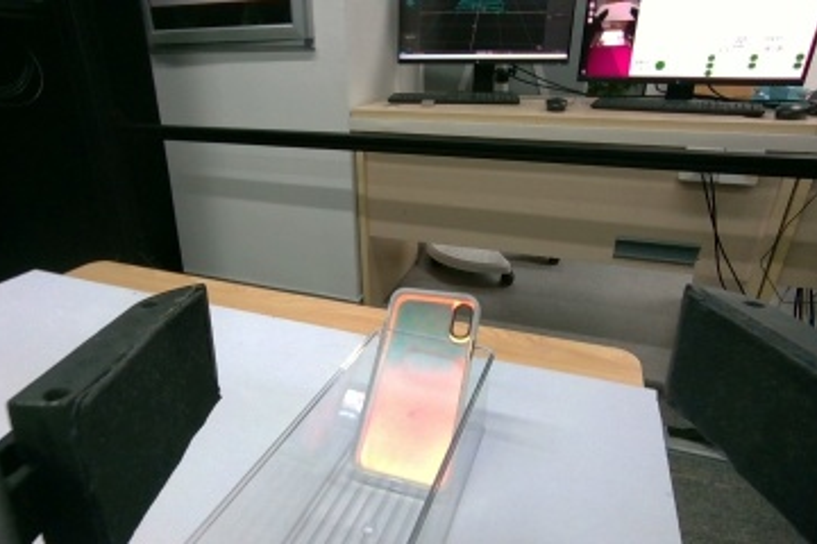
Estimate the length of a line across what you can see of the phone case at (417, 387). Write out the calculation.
True span ≈ 14.3 cm
Edges: (398, 477), (438, 293)
Span in the image = √((438 − 398)² + (477 − 293)²) = 188 px
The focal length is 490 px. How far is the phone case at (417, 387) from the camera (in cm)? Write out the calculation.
Depth = focal length × true span / span in the image = 490 × 14.3 / 188 = 37.3 cm
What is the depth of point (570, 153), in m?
1.07
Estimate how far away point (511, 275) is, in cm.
209.3
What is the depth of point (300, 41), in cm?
147.6
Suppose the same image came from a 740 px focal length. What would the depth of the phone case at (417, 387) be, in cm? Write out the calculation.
Depth = focal length × true span / span in the image = 740 × 14.3 / 188 = 56.3 cm
